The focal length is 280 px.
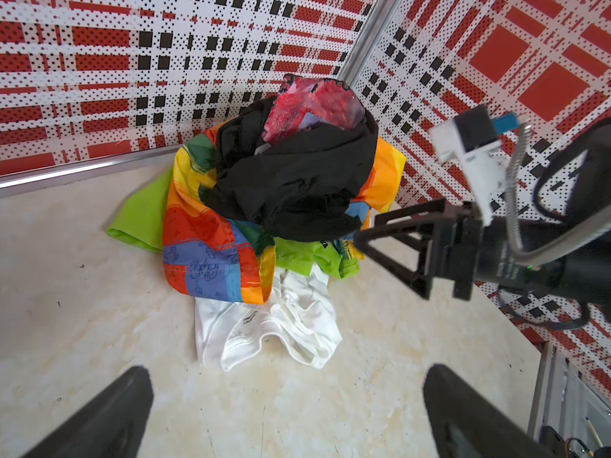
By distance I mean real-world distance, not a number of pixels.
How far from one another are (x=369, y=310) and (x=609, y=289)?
1.040 ft

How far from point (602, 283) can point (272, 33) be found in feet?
1.832

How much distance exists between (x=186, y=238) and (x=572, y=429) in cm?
72.3

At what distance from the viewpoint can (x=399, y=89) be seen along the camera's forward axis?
69.4cm

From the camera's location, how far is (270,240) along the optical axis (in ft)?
1.283

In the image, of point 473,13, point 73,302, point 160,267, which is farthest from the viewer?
point 473,13

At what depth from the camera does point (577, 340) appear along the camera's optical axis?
642mm

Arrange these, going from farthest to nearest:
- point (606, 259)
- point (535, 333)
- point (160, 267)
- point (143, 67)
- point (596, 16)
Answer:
point (535, 333), point (596, 16), point (143, 67), point (160, 267), point (606, 259)

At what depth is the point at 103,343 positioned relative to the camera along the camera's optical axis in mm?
307

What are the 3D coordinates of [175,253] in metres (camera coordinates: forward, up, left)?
(0.349, -0.029, 0.164)

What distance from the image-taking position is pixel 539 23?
1.684 ft

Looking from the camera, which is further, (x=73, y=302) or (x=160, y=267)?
(x=160, y=267)

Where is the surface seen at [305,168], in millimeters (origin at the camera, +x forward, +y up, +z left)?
(349, 70, 0)

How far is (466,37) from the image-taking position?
0.582 metres

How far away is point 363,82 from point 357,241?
60.3 centimetres

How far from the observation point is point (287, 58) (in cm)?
59.3

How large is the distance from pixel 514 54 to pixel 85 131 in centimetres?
76.3

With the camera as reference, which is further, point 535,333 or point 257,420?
point 535,333

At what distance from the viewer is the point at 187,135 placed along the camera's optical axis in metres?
0.578

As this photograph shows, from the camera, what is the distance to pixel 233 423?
1.060 feet

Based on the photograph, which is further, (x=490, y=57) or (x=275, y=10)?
(x=490, y=57)

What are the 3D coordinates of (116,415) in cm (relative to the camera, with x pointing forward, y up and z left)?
(7.4, -4.6, 5.1)

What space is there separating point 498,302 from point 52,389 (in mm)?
835
